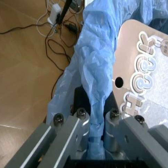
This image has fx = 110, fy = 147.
Question: Ranking the point at x=107, y=29 and the point at x=10, y=120 by distance from the camera, which comes out farther? Use a full sentence.
Answer: Comparing the point at x=10, y=120 and the point at x=107, y=29, the more distant object is the point at x=10, y=120.

Question: Which sits further from the lens, the point at x=35, y=55 or the point at x=87, y=46? Use a full sentence.
Answer: As for the point at x=87, y=46 and the point at x=35, y=55, the farther away is the point at x=35, y=55.

Question: For this image, determine the depth of the point at x=154, y=71. Use a full sentence.
Answer: The depth of the point at x=154, y=71 is 12.2 centimeters.

Question: How far away from the viewer does the point at x=1, y=37 sit? Use a full sentence.
Answer: As far as I can tell, the point at x=1, y=37 is 87.4 centimeters from the camera.

Question: Measure the straight-line distance from the point at x=87, y=46 to the point at x=35, y=55. Use a full sentence.
Answer: The 3D distance between the point at x=87, y=46 and the point at x=35, y=55 comes to 97.5 centimeters.

Question: How much distance separates the camera from the point at x=145, y=34? Use a full sentence.
Answer: The distance from the camera to the point at x=145, y=34 is 11.9 centimeters.

Question: Work out how far the point at x=154, y=71 is from the point at x=10, y=120. Use a full sentence.
Answer: A string stretched from the point at x=154, y=71 to the point at x=10, y=120 would measure 83.3 centimeters.

